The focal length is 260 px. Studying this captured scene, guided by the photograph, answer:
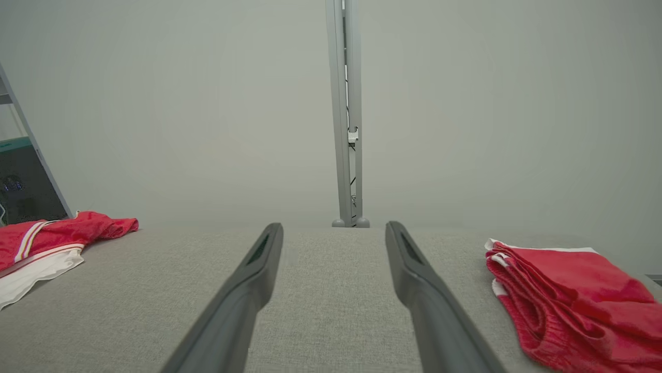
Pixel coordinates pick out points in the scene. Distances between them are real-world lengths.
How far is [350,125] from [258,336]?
543mm

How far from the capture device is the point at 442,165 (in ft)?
2.15

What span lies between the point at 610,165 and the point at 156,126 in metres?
1.19

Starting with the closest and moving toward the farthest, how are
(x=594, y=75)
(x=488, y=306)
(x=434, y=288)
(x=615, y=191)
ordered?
(x=434, y=288), (x=488, y=306), (x=594, y=75), (x=615, y=191)

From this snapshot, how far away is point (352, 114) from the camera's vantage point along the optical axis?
64.0 cm

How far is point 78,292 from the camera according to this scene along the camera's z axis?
318mm

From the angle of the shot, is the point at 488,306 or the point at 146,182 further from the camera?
the point at 146,182

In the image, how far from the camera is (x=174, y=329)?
255 millimetres

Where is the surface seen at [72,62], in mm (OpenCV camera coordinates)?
(-712, -399, 661)

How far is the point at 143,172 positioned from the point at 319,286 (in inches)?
29.96

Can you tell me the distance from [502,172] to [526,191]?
8.6 cm

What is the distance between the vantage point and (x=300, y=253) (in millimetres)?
374

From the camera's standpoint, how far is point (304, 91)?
625mm

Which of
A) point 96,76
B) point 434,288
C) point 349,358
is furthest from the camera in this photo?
point 96,76

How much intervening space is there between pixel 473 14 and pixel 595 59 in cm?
28.0

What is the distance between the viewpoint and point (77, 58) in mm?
653

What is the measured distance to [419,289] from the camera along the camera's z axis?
75mm

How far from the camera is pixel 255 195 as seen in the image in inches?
29.76

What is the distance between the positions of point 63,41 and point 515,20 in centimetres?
111.5

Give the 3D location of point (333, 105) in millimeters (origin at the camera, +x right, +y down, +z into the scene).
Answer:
(8, -253, 630)

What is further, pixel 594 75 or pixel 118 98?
pixel 118 98

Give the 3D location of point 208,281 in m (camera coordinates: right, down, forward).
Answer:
(-0.154, 0.093, 0.320)

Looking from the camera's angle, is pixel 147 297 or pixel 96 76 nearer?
pixel 147 297
